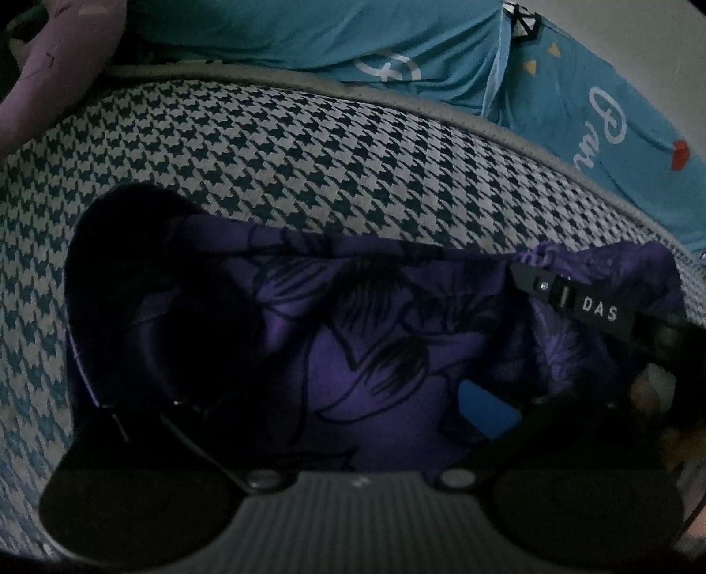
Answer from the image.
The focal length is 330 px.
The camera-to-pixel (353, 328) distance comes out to 14.7 cm.
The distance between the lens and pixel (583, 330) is 15.7 cm.
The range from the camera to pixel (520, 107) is 30.2 cm.
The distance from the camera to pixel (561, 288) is 14.3 cm.
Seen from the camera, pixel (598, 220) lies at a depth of 29.8 cm.
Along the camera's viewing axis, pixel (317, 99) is 28.7 cm out.
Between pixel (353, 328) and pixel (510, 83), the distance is 34.4 cm.
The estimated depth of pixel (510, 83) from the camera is 28.4 cm.
